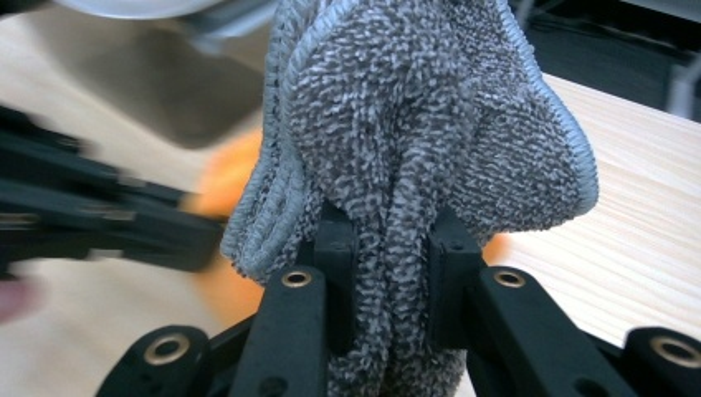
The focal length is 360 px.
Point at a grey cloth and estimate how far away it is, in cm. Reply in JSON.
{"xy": [414, 124], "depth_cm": 8.3}
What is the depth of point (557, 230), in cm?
27.7
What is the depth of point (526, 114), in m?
0.089
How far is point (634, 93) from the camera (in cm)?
154.5
